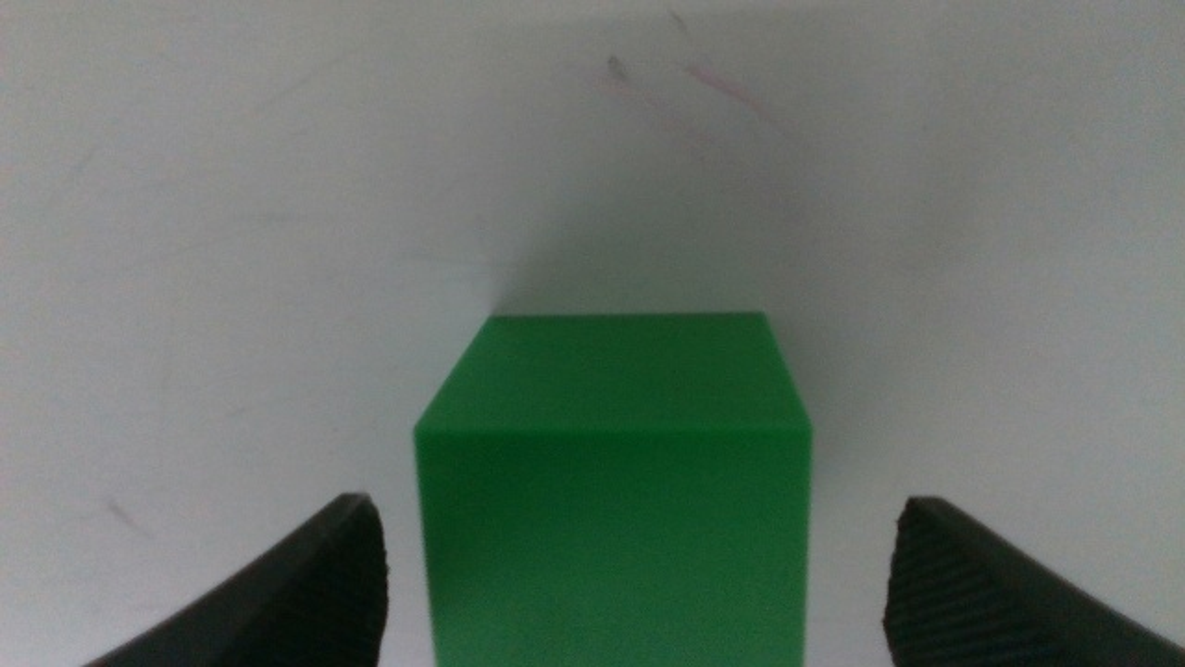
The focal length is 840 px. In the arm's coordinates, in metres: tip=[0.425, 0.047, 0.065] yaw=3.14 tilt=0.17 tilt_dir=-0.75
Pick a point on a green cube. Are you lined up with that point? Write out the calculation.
Green cube: at (613, 486)
Where the gripper would land: (639, 555)
Error right in the picture ≈ -0.003 m
Error up in the picture ≈ 0.010 m
Picture right, in the arm's axes = (cos(yaw), sin(yaw)) = (cos(3.14), sin(3.14)) = (-1.000, 0.002)
Picture up, in the arm's axes = (-sin(yaw), cos(yaw)) = (-0.002, -1.000)
Move = error right × picture right + error up × picture up = -0.003 × (-1.000, 0.002) + 0.010 × (-0.002, -1.000) = (0.003, -0.010) m
New position = tip + move = (0.425, 0.047) + (0.003, -0.010) = (0.428, 0.037) m
Length of the move = √(0.003² + (-0.010)²) = 0.010 m
Lined up (within 0.02 m)? 0.010 < 0.02, so yes
